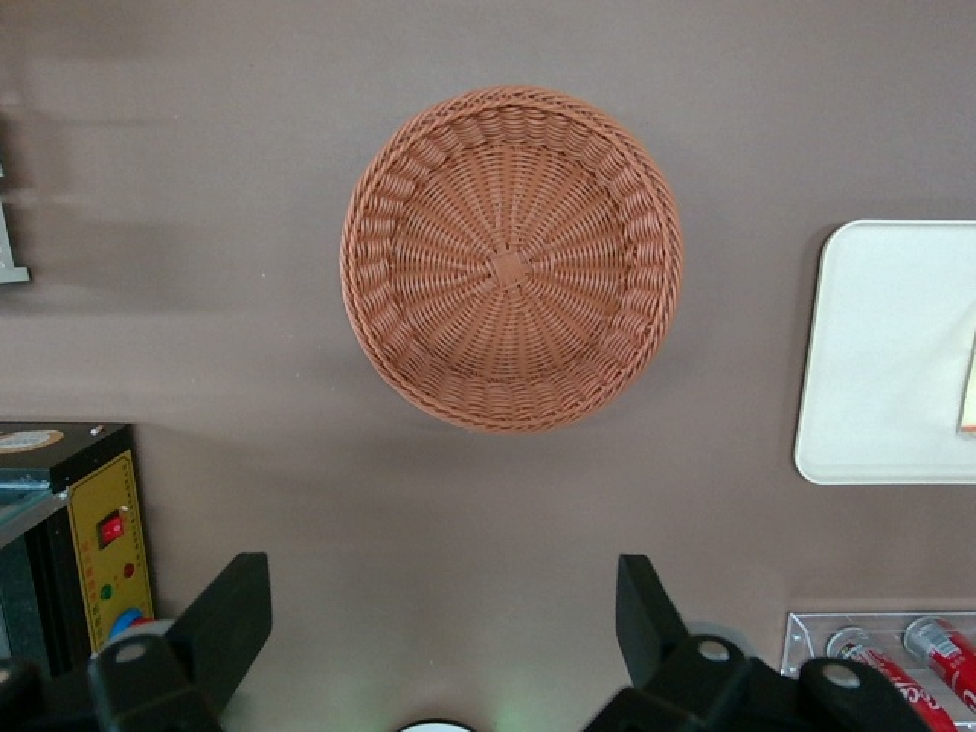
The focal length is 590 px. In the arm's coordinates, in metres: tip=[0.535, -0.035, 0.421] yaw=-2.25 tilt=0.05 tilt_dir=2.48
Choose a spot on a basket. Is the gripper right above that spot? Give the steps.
Basket: pixel (510, 263)
Spot straight below the gripper: (476, 338)
Gap right in the picture ≈ 0.032 m
Gap up in the picture ≈ 0.071 m
Picture right, in the arm's axes = (cos(yaw), sin(yaw)) = (cos(-2.25), sin(-2.25)) = (-0.628, -0.778)
Picture up, in the arm's axes = (-sin(yaw), cos(yaw)) = (0.778, -0.628)
Move = gap right × picture right + gap up × picture up = 0.032 × (-0.628, -0.778) + 0.071 × (0.778, -0.628) = (0.035, -0.069) m
Goal = tip + move = (0.535, -0.035) + (0.035, -0.069) = (0.570, -0.104) m
Distance to move = √(0.035² + (-0.069)²) = 0.077 m
Lined up (within 0.02 m)? 0.077 ≥ 0.02, so no
